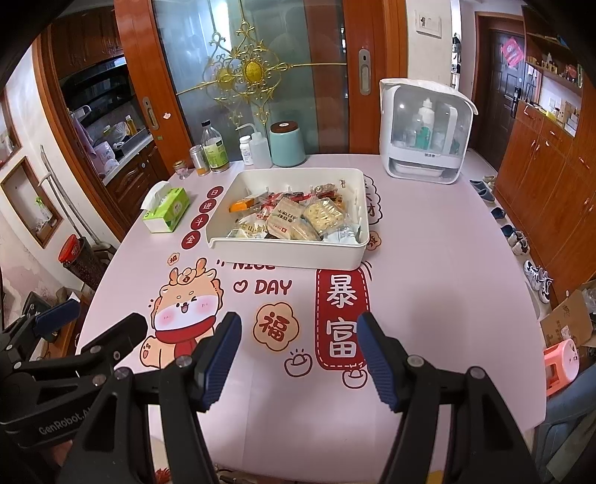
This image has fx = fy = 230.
Q1. How far back from the lens is the red printed banner at <343, 317> (m)? Return JSON.
A1. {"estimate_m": 0.376}

Q2. What's the depth of the point at <200, 355> in this frame (m)? Return JSON.
A2. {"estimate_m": 0.080}

Q3. camera to the point at <472, 151> longer than camera to the point at <137, 236>? Return JSON.
A3. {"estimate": true}

Q4. Which one is farther, camera-wise: the point at <478, 143> or the point at <230, 277>? Return JSON.
A4. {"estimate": "point at <478, 143>"}

Q5. At what distance from the camera does the point at <265, 170> appear (m)? Return JSON.
A5. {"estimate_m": 0.543}

Q6. How far is the point at <472, 151> from the red printed banner at <343, 317> (m)? Return JSON.
A6. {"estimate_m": 3.402}

Q7. What is the Euclidean distance between the point at <230, 277> and the point at <360, 87> (m)? Return JSON.
A7. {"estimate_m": 0.674}

